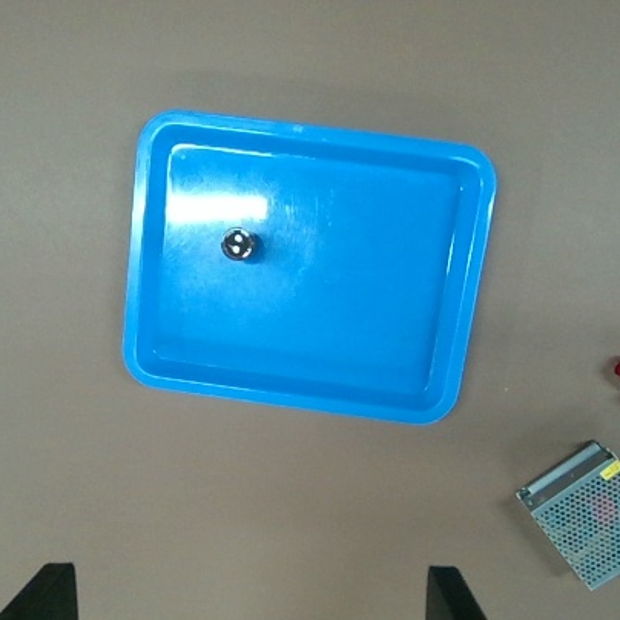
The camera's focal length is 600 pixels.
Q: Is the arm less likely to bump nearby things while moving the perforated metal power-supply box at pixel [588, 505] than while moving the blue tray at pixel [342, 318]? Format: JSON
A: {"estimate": "yes"}
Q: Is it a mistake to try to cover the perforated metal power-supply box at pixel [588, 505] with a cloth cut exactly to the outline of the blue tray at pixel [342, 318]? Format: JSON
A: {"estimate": "no"}
